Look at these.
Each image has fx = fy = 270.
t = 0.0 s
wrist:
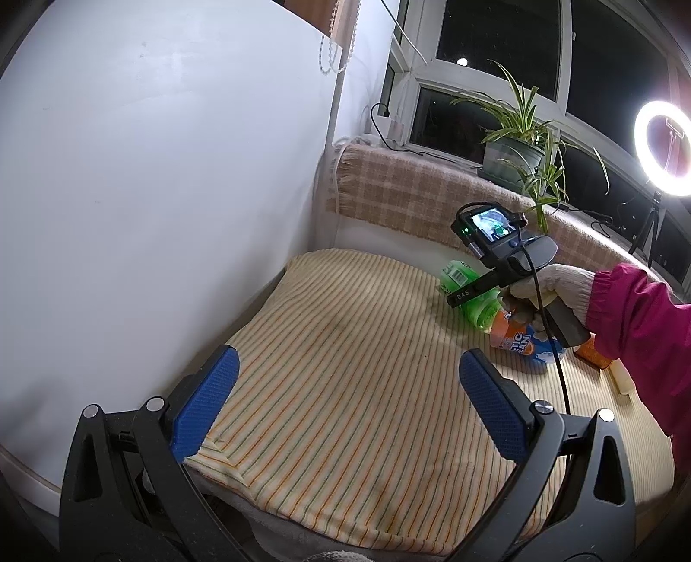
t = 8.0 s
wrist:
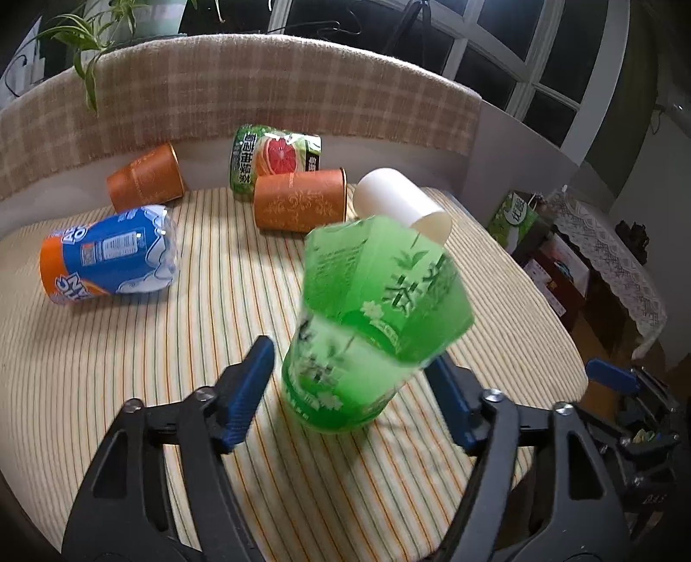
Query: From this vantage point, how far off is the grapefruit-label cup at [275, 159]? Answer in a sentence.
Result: That's 25.4 cm.
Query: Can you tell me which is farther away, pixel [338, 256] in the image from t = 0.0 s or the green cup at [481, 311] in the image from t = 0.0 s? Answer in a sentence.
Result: The farther one is pixel [338, 256] in the image from t = 0.0 s.
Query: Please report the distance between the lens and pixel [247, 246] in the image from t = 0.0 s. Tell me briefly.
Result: Maybe 34.0 cm.
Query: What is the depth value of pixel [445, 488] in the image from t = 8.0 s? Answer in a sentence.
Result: It's 13.2 cm away.
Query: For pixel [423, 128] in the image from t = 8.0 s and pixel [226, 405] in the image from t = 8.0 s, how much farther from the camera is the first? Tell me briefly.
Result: by 31.3 cm
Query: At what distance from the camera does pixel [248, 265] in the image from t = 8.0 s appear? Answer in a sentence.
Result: It's about 22.8 cm away.
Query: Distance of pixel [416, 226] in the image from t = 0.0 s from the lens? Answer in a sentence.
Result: I'd say 47.3 cm.
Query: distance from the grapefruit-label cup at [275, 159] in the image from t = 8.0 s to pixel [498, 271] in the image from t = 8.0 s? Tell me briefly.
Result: Approximately 31.6 cm.
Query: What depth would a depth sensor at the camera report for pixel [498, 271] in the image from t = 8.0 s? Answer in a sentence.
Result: The camera is 32.4 cm from pixel [498, 271] in the image from t = 8.0 s.
